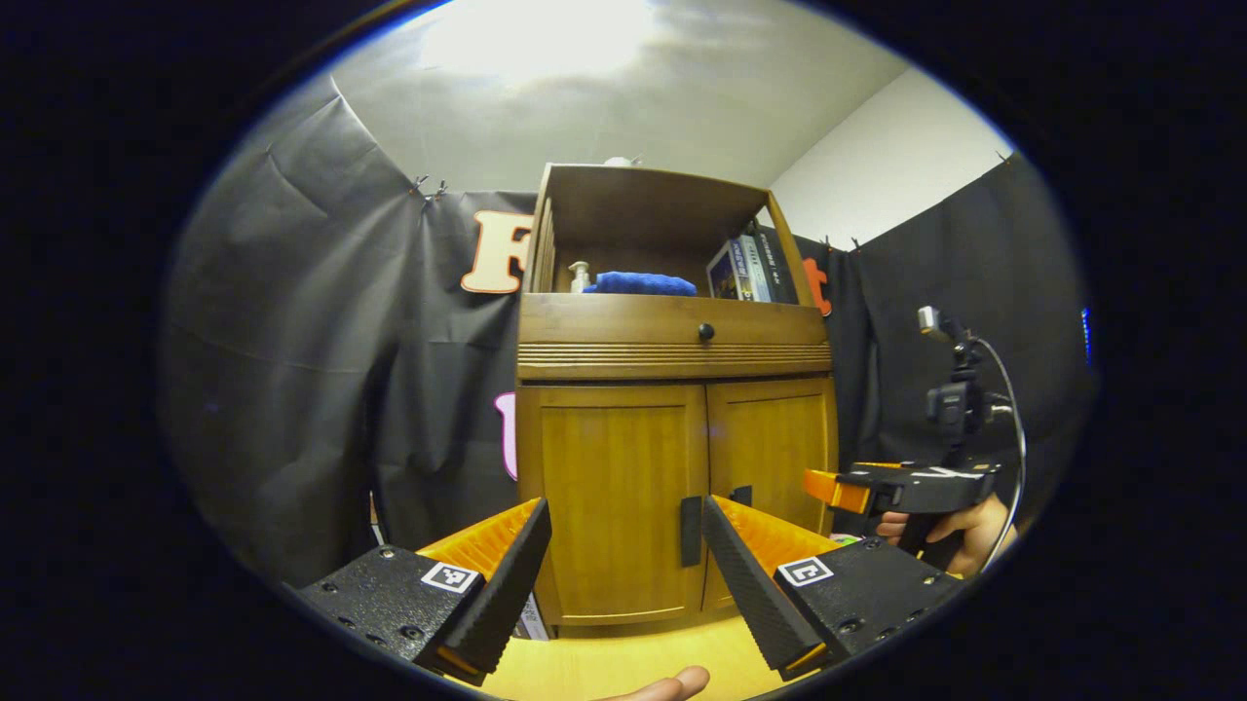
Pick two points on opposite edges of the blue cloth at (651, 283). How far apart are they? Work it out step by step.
True size ≈ 16.8 cm
Endpoints: (597, 282), (694, 285)
Apparent size = √((694 − 597)² + (285 − 282)²) = 97 px
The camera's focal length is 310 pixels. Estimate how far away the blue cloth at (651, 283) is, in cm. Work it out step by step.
Distance = focal length × true size / apparent size = 310 × 16.8 / 97 = 53.7 cm
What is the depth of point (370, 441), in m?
0.484
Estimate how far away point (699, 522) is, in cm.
37.4
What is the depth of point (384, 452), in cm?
51.1
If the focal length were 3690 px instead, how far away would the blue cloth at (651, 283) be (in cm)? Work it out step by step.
Distance = focal length × true size / apparent size = 3690 × 16.8 / 97 = 639.1 cm
